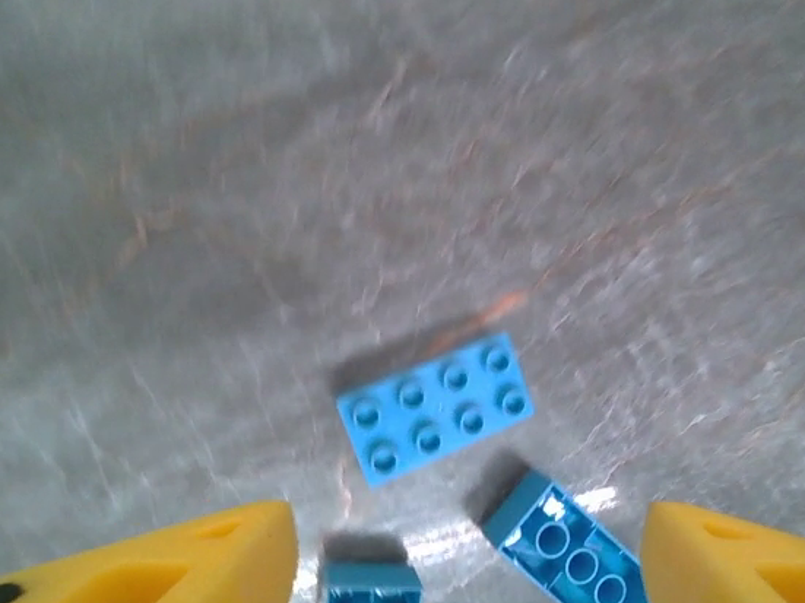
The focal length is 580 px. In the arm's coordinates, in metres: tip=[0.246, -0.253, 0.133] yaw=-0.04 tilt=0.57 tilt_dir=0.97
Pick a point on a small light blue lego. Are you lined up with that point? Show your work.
Small light blue lego: pixel (541, 530)
Spot straight below the gripper: (373, 431)
Gap right in the picture ≈ 0.059 m
Gap up in the picture ≈ -0.039 m
Picture right, in the arm's axes = (cos(yaw), sin(yaw)) = (cos(-0.04), sin(-0.04)) = (0.999, -0.040)
Picture up, in the arm's axes = (-sin(yaw), cos(yaw)) = (0.040, 0.999)
Move = gap right × picture right + gap up × picture up = 0.059 × (0.999, -0.040) + (-0.039) × (0.040, 0.999) = (0.057, -0.041) m
Goal = tip + move = (0.246, -0.253) + (0.057, -0.041) = (0.303, -0.294) m
Length of the move = √(0.057² + (-0.041)²) = 0.070 m
Lined up (within 0.02 m)? 0.070 ≥ 0.02, so no
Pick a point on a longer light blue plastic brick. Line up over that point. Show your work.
Longer light blue plastic brick: pixel (417, 416)
Spot straight below the gripper: (373, 431)
Gap right in the picture ≈ 0.015 m
Gap up in the picture ≈ 0.004 m
Picture right, in the arm's axes = (cos(yaw), sin(yaw)) = (cos(-0.04), sin(-0.04)) = (0.999, -0.040)
Picture up, in the arm's axes = (-sin(yaw), cos(yaw)) = (0.040, 0.999)
Move = gap right × picture right + gap up × picture up = 0.015 × (0.999, -0.040) + 0.004 × (0.040, 0.999) = (0.015, 0.003) m
Goal = tip + move = (0.246, -0.253) + (0.015, 0.003) = (0.261, -0.250) m
Length of the move = √(0.015² + 0.003²) = 0.015 m
Lined up before the move (within 0.02 m)? 0.015 < 0.02, so yes
